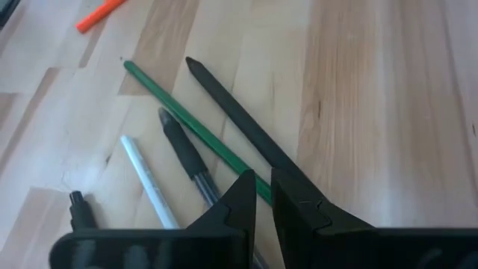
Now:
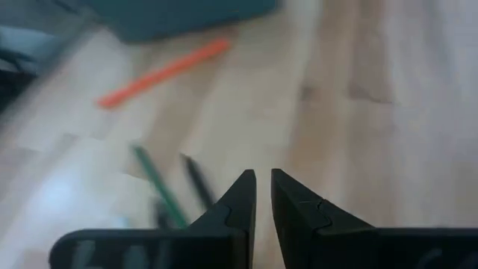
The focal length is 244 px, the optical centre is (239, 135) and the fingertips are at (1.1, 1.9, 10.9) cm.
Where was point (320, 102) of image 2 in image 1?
out of view
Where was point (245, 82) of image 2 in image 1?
out of view
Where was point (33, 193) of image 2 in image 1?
[27, 135]
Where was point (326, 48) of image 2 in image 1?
out of view
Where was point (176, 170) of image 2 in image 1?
[180, 78]
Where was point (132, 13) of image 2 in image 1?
out of view
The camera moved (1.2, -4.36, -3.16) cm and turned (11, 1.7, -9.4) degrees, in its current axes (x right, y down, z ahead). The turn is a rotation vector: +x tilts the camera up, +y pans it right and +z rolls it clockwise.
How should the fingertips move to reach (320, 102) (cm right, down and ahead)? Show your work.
Match in image 1: out of view, so can't triangulate
Depth by eye ≈ 22.1 cm
Right of the camera = (x − centre x) × depth / focal length = (320 − 239) × 22.1 / 244 = 7.3 cm
Down from the camera = (y − centre y) × depth / focal length = (102 − 135) × 22.1 / 244 = -3.0 cm
Offset = (right, down, depth) − fingertips = (7.3, -3.0, 22.1) − (1.1, 1.9, 10.9) = (6.2, -4.9, 11.2) cm
Would the fingertips close on that exact spot? no
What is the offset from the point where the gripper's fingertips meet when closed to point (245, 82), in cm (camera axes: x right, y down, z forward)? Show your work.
Match in image 1: out of view, so can't triangulate
Depth by eye ≈ 25.1 cm
Right of the camera = (x − centre x) × depth / focal length = (245 − 239) × 25.1 / 244 = 0.6 cm
Down from the camera = (y − centre y) × depth / focal length = (82 − 135) × 25.1 / 244 = -5.5 cm
Offset = (right, down, depth) − fingertips = (0.6, -5.5, 25.1) − (1.1, 1.9, 10.9) = (-0.5, -7.4, 14.2) cm
Would the fingertips close on that exact spot? no
